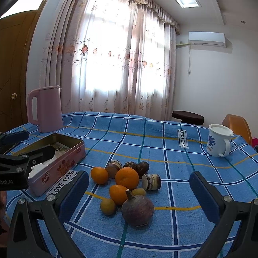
[INFO] the white mug at x=218, y=140 vs the spot at pixel x=199, y=111 nearer: the white mug at x=218, y=140
[INFO] the purple mangosteen at x=137, y=211 range from camera: 13 cm
[INFO] the spot at pixel x=175, y=63 distance from viewpoint: 212 cm
[INFO] distance camera to the spot at pixel x=199, y=160: 32 cm
[INFO] the spot at pixel x=113, y=129 depth value: 52 cm
[INFO] line length the spot at pixel x=199, y=160 to the spot at pixel x=103, y=73: 132 cm
[INFO] 3D dist the purple mangosteen at x=137, y=211 to the white mug at x=218, y=140: 35 cm
[INFO] the spot at pixel x=185, y=92 depth: 232 cm
